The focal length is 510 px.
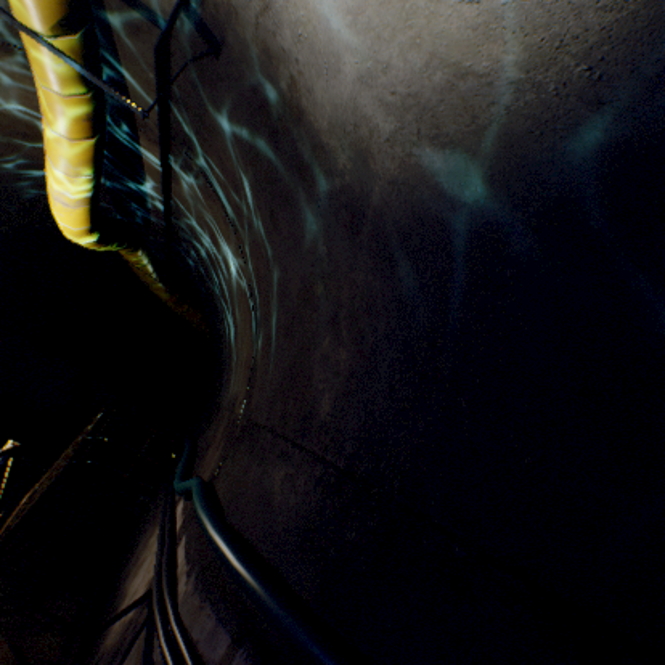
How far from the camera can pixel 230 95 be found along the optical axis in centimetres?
293

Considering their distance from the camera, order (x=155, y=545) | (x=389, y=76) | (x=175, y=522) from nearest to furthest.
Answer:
(x=389, y=76)
(x=175, y=522)
(x=155, y=545)

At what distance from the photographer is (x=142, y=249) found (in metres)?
7.62

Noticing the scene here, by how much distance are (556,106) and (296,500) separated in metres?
2.00

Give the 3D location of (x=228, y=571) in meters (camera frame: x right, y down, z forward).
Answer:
(-0.50, 1.15, 2.49)

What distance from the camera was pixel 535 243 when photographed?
1776 millimetres

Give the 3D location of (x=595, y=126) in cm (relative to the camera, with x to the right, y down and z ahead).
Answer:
(78, -62, 155)

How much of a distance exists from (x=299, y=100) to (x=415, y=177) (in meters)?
0.81

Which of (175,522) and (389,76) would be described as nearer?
(389,76)

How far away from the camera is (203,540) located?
3196 mm

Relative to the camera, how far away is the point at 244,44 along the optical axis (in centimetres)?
253

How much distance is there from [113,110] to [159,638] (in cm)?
373

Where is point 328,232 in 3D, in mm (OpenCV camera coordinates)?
(-24, -516, 2616)

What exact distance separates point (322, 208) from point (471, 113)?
0.99 metres

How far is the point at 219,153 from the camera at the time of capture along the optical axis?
3602mm

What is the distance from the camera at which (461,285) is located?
200cm

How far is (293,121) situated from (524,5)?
4.25 ft

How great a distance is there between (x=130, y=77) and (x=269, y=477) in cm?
278

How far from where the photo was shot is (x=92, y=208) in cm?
468

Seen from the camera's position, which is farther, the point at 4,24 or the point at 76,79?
the point at 4,24

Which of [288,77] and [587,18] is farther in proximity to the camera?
[288,77]

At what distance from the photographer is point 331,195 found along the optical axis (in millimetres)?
2513

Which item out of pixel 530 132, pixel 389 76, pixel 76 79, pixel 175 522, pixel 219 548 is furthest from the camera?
pixel 175 522
